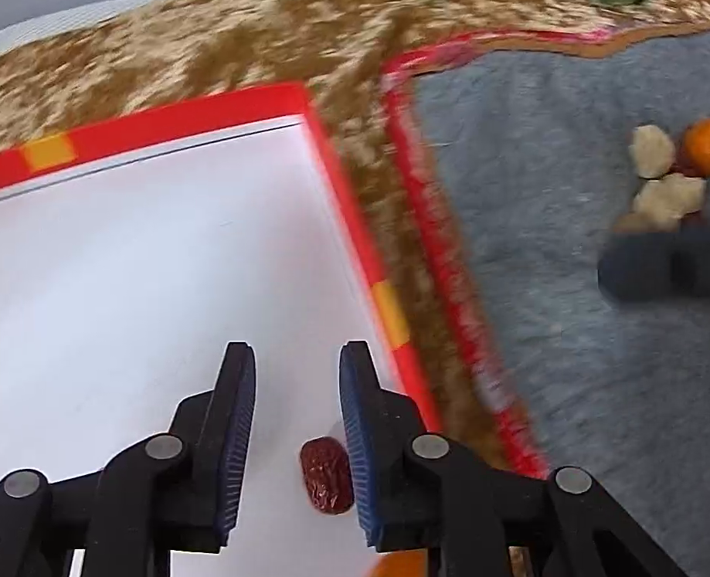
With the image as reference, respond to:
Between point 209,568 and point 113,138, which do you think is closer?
point 209,568

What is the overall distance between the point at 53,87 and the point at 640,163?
363 millimetres

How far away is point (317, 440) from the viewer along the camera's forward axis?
16.6 cm

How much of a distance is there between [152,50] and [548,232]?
0.838ft

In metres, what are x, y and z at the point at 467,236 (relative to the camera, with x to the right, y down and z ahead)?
(0.051, -0.022, 0.210)

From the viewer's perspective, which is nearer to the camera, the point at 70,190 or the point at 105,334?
the point at 105,334

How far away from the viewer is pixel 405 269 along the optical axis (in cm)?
20.3

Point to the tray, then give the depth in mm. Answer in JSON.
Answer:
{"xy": [103, 266], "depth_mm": 194}

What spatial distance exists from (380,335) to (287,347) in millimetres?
36

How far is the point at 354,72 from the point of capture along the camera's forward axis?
242 mm

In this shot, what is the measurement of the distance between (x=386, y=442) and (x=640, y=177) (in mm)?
240

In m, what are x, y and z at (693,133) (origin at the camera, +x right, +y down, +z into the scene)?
(0.218, -0.087, 0.232)

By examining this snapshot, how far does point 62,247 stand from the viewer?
0.643 ft

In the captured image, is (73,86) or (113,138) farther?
(73,86)

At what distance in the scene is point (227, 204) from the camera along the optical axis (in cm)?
21.2

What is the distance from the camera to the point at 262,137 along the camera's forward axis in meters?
0.23

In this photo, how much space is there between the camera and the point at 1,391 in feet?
0.54

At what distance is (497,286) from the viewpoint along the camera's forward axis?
8.01 inches
